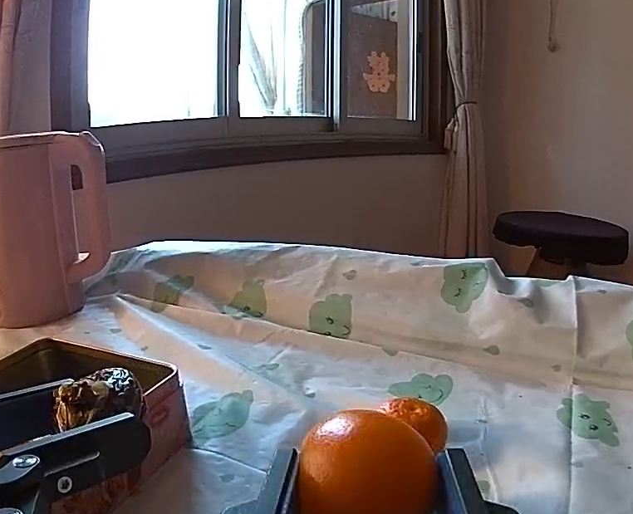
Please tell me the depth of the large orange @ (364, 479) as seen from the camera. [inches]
Roughly 3.8 in from the viewpoint.

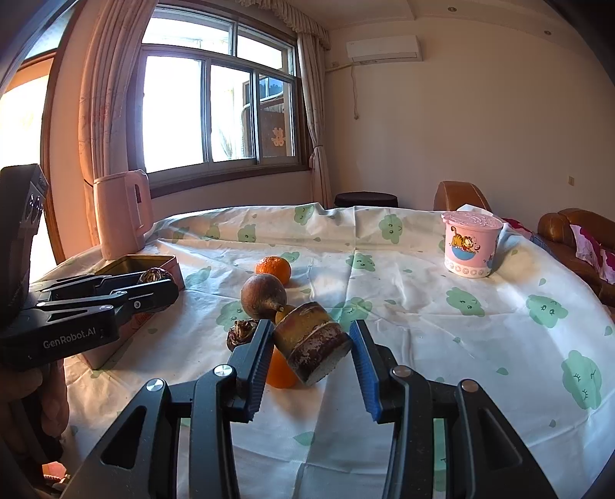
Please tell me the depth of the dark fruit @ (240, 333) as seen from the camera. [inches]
Roughly 7.5 in from the viewpoint.

